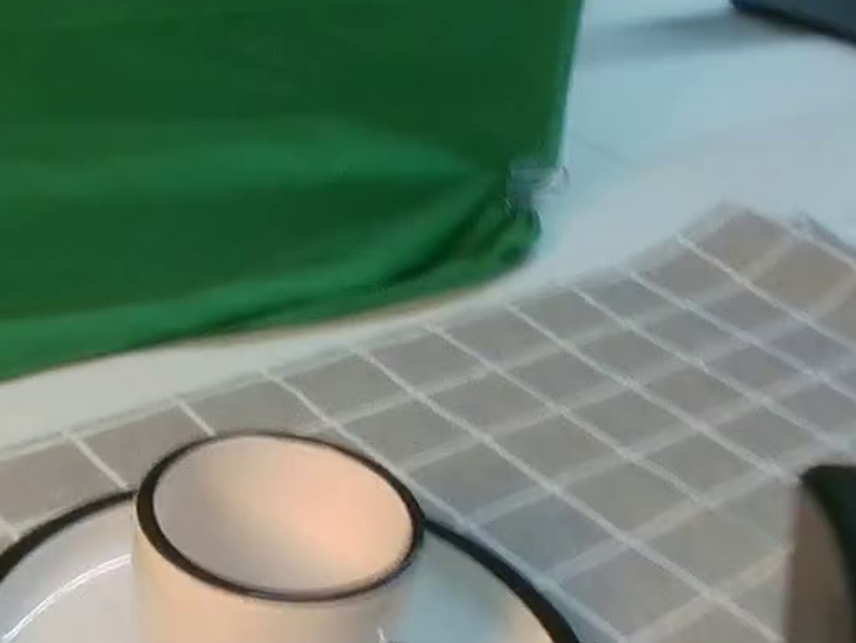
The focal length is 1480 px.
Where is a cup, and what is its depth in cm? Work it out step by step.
Pixel: (275, 518)
Opposite edges: (137, 601), (403, 601)
Apparent size = 403 − 137 = 266 px
Real size ≈ 6.7 cm
Depth = focal length × real size / apparent size = 1480 × 6.7 / 266 = 37.3 cm
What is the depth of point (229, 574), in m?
0.396
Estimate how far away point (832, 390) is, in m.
0.692
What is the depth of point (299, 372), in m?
0.624
